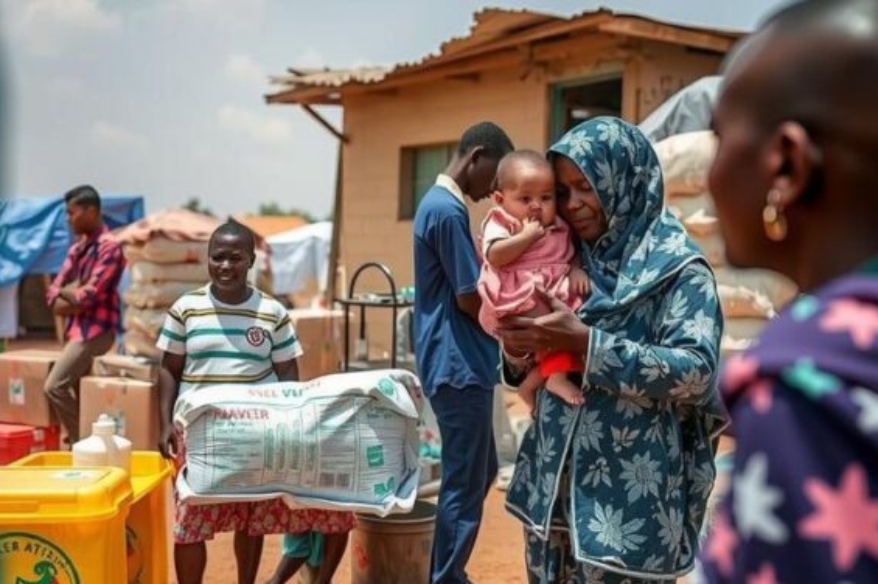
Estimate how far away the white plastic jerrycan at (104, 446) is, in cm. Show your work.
Endpoints: (71, 446), (131, 446)
Actual size: about 24.3 cm
Size in pixels = 131 - 71 = 60 px
Focal length: about 990 px
Distance = focal length * actual size / size in pixels = 990 * 24.3 / 60 = 400.9 cm
